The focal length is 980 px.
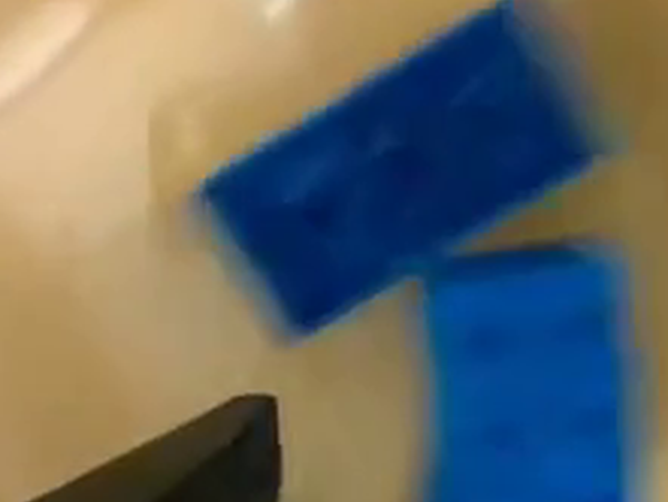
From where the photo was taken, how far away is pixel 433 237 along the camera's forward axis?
6.42 inches

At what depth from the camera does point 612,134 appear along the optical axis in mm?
184

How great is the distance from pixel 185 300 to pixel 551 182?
0.245 ft

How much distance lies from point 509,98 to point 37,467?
4.58 inches

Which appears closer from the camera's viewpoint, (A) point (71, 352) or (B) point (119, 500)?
(B) point (119, 500)

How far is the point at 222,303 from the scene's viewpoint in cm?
19.2

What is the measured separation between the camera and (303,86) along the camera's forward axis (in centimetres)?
18.1

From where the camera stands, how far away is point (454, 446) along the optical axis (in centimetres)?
16.1

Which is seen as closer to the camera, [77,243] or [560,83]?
[560,83]

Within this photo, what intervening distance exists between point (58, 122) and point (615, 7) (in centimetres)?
10.3

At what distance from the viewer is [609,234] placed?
19.0 centimetres

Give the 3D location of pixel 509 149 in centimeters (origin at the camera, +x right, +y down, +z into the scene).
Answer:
(2.9, -1.7, 15.9)

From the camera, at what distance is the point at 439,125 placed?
0.521 feet

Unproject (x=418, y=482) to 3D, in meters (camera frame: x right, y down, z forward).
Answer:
(0.018, 0.048, 0.202)

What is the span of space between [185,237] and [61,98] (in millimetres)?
32

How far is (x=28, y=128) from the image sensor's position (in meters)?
0.185

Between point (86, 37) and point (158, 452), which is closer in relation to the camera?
point (158, 452)

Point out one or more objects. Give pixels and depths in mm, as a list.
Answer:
- blue blocks (524, 436): 159 mm
